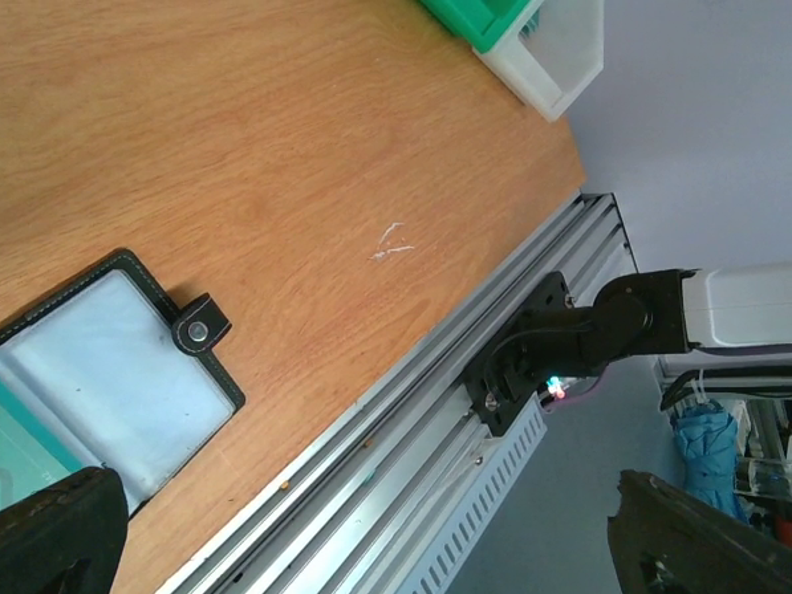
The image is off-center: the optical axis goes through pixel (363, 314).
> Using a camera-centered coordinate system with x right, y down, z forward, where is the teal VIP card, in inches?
(-5.7, 2.3, 8.1)
